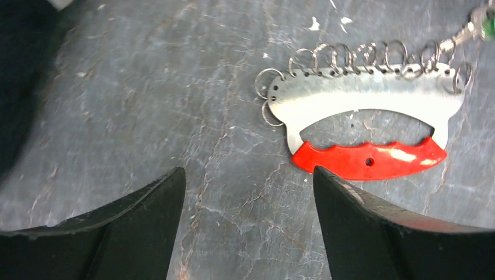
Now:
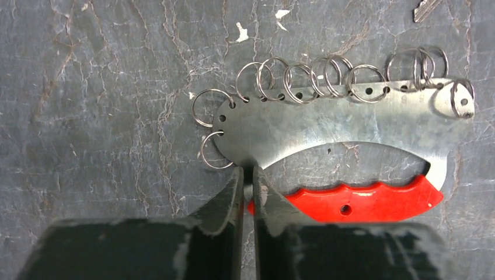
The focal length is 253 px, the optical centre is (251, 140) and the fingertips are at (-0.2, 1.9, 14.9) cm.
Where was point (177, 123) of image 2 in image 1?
[248, 71]
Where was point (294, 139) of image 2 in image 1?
[327, 105]
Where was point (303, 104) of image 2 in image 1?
[335, 79]
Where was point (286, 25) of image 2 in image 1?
[347, 29]
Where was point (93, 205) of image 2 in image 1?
[163, 112]
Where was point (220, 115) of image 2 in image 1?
[274, 85]
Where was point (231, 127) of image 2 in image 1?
[281, 94]
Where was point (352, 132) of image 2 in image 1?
[372, 101]
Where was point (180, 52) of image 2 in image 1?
[267, 24]
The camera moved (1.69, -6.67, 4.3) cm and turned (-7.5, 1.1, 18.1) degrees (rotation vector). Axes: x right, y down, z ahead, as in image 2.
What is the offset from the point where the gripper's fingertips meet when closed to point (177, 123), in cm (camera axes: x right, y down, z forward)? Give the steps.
Same point in image 1: (248, 71)
Lens distortion: small
With the camera's turn undone = (248, 71) rotated by (7.5, -1.1, -18.1) degrees = (215, 40)
Shift in y = 40 - 123 = -83 px
Pixels from centre = 40 - 140 = -100 px
Depth = (focal length * move down - pixels from centre * move ahead) / shift = (253 * (-6.67) - (-100) * 4.3) / (-83) = (-1687.51 - (-430)) / (-83) = -1257.51 / (-83) = 15.2 cm
Right of the camera = (x - centre x) * depth / focal length = (177 - 251) * 15.2 / 253 = -4.4 cm
Down from the camera = (y - centre y) * depth / focal length = (123 - 140) * 15.2 / 253 = -1.0 cm
Offset = (right, down, depth) - fingertips = (-4.4, -1.0, 15.2) - (-0.2, 1.9, 14.9) = (-4.2, -2.9, 0.3) cm
Would closing now pinch that exact spot? no
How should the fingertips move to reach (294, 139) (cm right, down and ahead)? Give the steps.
Same point in image 1: (327, 105)
Lens distortion: small
With the camera's turn undone = (327, 105) rotated by (7.5, -1.1, -18.1) degrees = (304, 49)
Shift in y = 49 - 139 = -90 px
Pixels from centre = 49 - 140 = -91 px
Depth = (focal length * move down - pixels from centre * move ahead) / shift = (253 * (-6.67) - (-91) * 4.3) / (-90) = (-1687.51 - (-391.3)) / (-90) = -1296.21 / (-90) = 14.4 cm
Right of the camera = (x - centre x) * depth / focal length = (294 - 251) * 14.4 / 253 = 2.4 cm
Down from the camera = (y - centre y) * depth / focal length = (139 - 140) * 14.4 / 253 = -0.1 cm
Offset = (right, down, depth) - fingertips = (2.4, -0.1, 14.4) - (-0.2, 1.9, 14.9) = (2.6, -2.0, -0.5) cm
Would closing now pinch that exact spot? maybe
